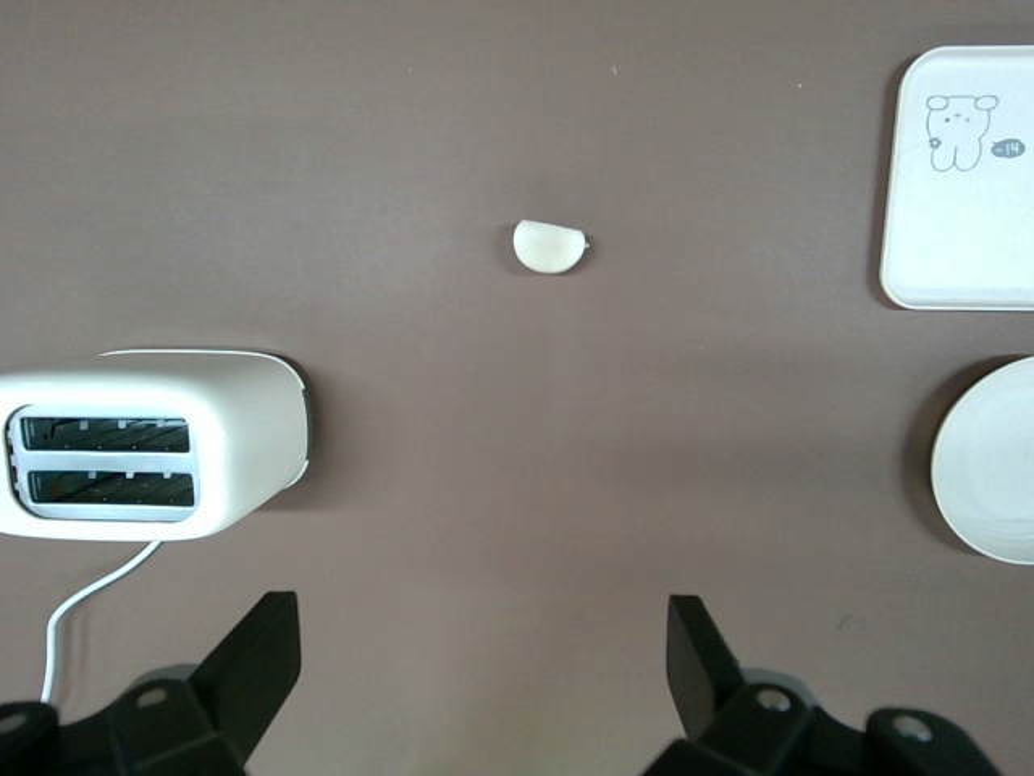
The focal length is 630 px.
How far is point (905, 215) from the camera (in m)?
0.553
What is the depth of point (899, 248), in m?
0.557
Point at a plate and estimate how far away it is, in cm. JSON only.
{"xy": [981, 468], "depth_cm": 58.1}
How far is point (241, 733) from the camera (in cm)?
12.5
